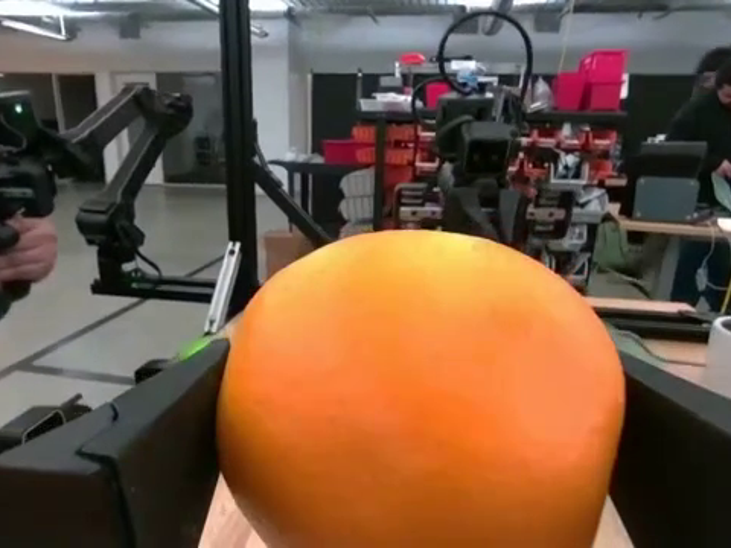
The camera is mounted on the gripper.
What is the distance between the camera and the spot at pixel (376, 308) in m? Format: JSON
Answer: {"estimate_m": 0.08}
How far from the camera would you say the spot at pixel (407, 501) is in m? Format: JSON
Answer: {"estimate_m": 0.07}
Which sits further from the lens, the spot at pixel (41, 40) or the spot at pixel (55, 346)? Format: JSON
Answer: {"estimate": "spot at pixel (41, 40)"}
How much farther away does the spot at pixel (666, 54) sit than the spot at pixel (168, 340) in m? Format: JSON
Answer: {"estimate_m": 1.63}
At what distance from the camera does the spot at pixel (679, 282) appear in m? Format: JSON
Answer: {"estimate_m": 2.40}
